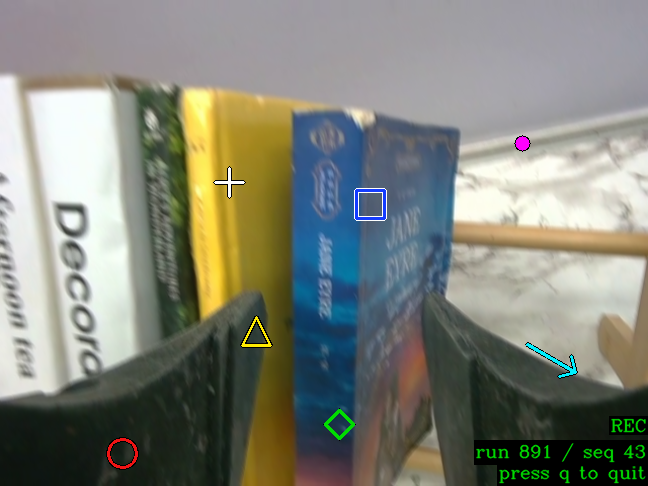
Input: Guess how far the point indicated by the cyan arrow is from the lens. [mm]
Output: around 330 millimetres
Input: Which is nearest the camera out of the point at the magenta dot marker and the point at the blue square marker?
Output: the point at the blue square marker
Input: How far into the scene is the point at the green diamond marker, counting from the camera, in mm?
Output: around 165 millimetres
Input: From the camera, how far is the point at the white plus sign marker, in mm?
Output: around 161 millimetres
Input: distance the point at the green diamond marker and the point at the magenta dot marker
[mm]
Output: around 414 millimetres
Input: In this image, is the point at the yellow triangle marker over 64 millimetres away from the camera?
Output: yes
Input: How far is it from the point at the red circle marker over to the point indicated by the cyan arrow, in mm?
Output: around 358 millimetres
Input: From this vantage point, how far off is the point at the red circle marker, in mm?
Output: around 62 millimetres
